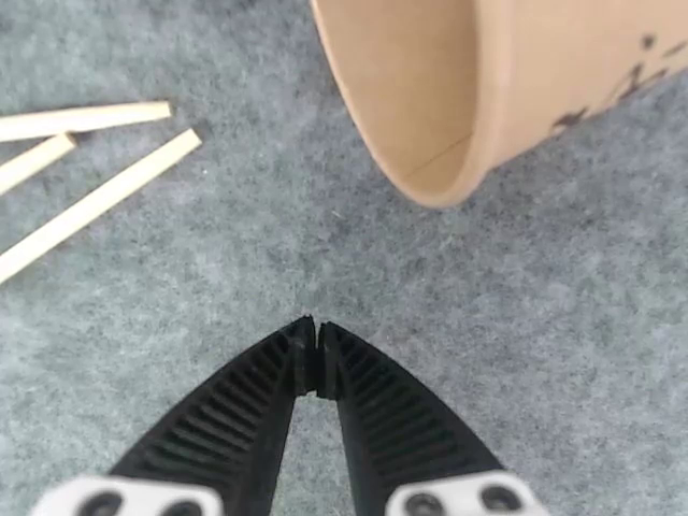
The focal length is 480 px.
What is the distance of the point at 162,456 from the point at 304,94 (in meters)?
0.09

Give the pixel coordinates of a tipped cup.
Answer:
(429, 86)

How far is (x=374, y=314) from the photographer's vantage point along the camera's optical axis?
134mm

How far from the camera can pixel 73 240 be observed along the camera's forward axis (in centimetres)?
12.6

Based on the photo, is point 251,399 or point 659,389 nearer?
point 251,399

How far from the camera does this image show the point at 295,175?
12.5 centimetres

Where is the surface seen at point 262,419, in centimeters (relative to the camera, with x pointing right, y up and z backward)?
(-1.8, -3.1, -9.3)

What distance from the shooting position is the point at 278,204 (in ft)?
0.41

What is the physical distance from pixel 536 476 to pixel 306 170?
11.4cm

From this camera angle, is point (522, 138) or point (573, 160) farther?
point (573, 160)

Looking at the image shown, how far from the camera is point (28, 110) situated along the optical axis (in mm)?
120

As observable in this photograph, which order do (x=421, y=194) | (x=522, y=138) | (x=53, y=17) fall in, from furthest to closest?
(x=53, y=17) → (x=421, y=194) → (x=522, y=138)

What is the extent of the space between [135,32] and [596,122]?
0.12m

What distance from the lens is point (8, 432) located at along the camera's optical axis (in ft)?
0.44

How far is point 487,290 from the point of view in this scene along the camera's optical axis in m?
0.13

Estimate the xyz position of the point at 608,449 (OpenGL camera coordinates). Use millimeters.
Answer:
(77, -58, -147)

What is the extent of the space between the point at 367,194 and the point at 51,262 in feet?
0.28

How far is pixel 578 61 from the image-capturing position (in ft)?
0.20
